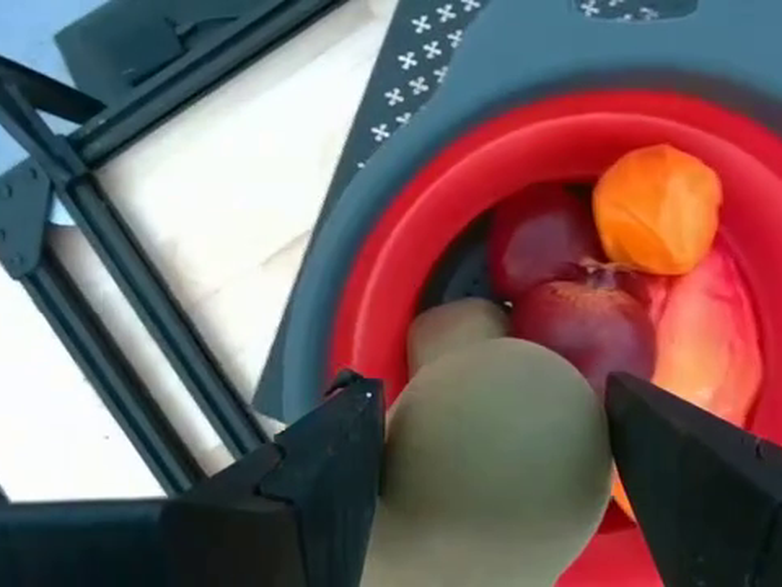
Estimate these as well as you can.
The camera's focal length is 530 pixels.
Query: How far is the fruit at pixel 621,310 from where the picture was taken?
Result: 158 mm.
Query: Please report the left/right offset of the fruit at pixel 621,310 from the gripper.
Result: 42 mm to the right.
